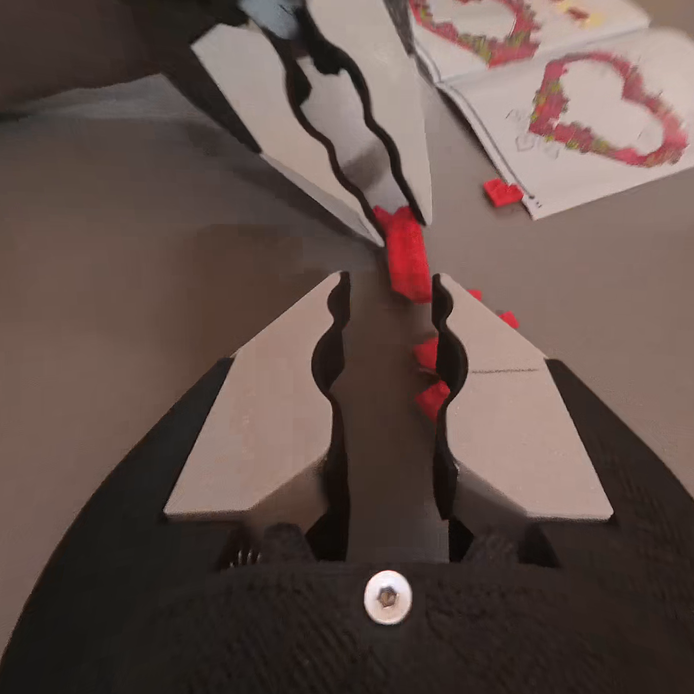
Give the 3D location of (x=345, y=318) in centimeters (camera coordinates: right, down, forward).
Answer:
(0.1, -1.0, 13.0)

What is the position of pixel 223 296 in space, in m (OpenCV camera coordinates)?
(-0.056, -0.025, 0.201)

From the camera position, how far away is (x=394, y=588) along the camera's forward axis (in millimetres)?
55

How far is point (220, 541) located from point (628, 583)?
57 mm

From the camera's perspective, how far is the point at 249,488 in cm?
7.1

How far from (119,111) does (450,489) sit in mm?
304

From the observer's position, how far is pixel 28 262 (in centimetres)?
22.1

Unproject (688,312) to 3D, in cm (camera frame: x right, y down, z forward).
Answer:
(15.8, -1.6, 16.9)

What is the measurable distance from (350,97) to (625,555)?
10.85 inches

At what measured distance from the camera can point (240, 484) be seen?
2.84 inches

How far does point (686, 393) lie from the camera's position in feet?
0.513

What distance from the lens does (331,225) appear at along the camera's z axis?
0.211 metres

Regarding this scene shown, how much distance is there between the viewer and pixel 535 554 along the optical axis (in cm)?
6.4

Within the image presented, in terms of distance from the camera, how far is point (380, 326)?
185mm

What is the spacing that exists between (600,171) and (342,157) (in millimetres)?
146

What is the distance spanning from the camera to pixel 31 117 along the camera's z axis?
0.269 metres

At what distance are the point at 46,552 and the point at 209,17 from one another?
19.7 centimetres
